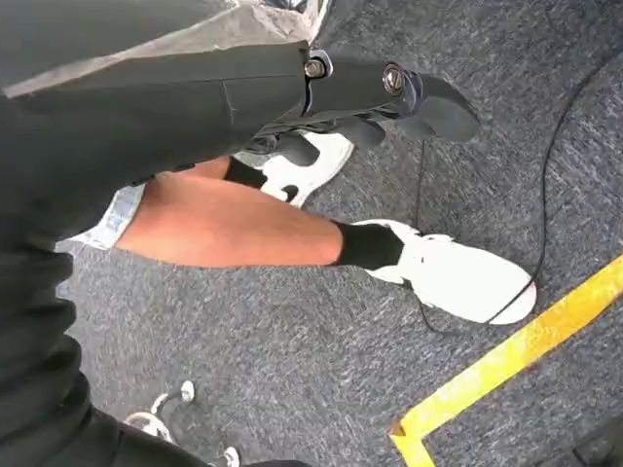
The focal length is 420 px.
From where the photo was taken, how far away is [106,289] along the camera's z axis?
52.48 inches

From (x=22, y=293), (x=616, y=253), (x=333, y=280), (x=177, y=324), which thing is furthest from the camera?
(x=177, y=324)

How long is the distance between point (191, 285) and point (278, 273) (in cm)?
29.5

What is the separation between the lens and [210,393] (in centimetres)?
95.6

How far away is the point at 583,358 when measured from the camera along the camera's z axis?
19.73 inches

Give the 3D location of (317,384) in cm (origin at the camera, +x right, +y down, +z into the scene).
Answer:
(1.3, 27.5, 76.8)

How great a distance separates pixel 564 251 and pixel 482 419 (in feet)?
0.853

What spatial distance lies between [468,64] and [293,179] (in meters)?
0.374

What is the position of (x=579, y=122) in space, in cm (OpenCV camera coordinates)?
(36.6, -15.2, 54.3)

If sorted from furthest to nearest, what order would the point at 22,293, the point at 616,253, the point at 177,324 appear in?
the point at 177,324
the point at 616,253
the point at 22,293

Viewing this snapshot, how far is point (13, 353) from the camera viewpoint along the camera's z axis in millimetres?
202

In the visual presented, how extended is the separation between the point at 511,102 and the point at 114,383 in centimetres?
121.8

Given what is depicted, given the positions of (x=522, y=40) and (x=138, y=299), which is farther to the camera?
(x=138, y=299)

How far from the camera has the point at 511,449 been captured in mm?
540

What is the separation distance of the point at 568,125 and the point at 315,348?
21.73 inches

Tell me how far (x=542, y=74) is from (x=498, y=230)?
23.5 centimetres

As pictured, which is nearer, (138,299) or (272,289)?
(272,289)

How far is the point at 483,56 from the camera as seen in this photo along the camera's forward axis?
650 mm

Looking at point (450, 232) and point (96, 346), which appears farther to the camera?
point (96, 346)

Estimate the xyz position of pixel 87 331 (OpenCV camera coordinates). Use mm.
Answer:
(-693, 305, 1374)

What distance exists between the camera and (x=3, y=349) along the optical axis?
7.82 inches

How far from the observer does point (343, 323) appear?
750 millimetres

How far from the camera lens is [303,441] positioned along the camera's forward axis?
772 mm
